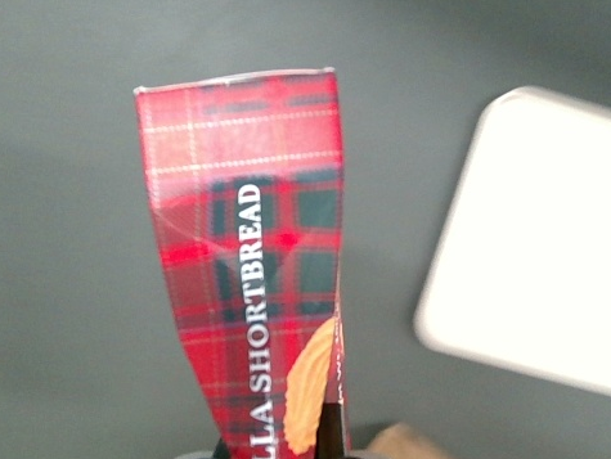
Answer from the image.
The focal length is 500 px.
Which one is less deep in the scene, the point at (260,360) or the point at (345,288)? -> The point at (260,360).
Estimate how far from the lens the box at (259,322) is. [centimetres] Round it. Don't use digits. -> Ten centimetres.
For the log: distance between the point at (387,359) and the box at (259,322)? [centimetres] Round it. Don't use digits. -> Forty-five centimetres.
Relative to the camera, is the point at (387,359) farther off than the point at (169,127)? -> Yes.
depth of the point at (412,26)
[centimetres] Round it. Don't use digits. -> Forty-eight centimetres.
distance camera the point at (109,379)
[centimetres] Round it. Don't use digits. -> Fifty-two centimetres.
What's the distance to the point at (567,3) from the camera position? [centimetres] Round it. Don't use digits. -> Forty-seven centimetres.
